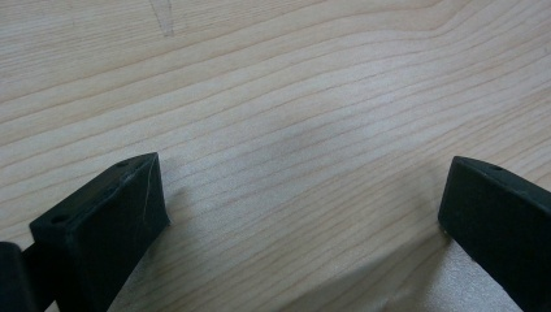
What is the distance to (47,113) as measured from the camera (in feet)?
0.373

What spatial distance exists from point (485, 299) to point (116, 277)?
0.105m

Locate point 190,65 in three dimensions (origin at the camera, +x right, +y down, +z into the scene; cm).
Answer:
(-3.7, -4.0, 12.4)

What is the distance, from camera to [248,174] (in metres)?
0.103

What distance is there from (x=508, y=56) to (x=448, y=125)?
0.051m

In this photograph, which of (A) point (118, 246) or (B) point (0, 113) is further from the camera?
(B) point (0, 113)

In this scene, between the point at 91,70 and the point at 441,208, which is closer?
the point at 441,208

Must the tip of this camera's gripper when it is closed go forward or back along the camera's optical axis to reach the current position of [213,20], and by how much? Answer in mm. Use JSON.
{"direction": "forward", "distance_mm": 22}

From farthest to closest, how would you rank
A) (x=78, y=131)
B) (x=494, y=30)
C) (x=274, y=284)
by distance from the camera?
1. (x=494, y=30)
2. (x=78, y=131)
3. (x=274, y=284)

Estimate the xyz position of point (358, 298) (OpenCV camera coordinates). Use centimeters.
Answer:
(2.5, 4.4, 8.7)

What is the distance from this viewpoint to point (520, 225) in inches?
2.44

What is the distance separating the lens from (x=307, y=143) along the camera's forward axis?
0.108 metres

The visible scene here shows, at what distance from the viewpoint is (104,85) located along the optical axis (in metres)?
0.120

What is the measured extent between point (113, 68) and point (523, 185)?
148 mm

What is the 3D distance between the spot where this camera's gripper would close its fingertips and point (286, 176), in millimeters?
12

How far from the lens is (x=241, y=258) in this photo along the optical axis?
91mm

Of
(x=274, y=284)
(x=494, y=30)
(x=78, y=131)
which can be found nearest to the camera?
(x=274, y=284)

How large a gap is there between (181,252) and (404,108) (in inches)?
3.96

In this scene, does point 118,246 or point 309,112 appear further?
point 309,112

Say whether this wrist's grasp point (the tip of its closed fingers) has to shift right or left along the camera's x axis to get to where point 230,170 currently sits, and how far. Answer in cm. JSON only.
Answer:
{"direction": "left", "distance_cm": 2.6}

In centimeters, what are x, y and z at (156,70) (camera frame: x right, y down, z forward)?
(-5.2, -3.7, 12.3)

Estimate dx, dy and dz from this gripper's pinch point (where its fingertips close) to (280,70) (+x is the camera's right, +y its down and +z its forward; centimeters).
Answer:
(-0.8, -4.4, 0.9)

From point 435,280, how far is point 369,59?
9.1 cm

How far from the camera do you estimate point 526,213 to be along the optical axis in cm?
6.0

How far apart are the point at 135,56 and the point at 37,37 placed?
50 mm

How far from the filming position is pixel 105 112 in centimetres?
11.4

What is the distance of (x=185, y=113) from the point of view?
114 millimetres
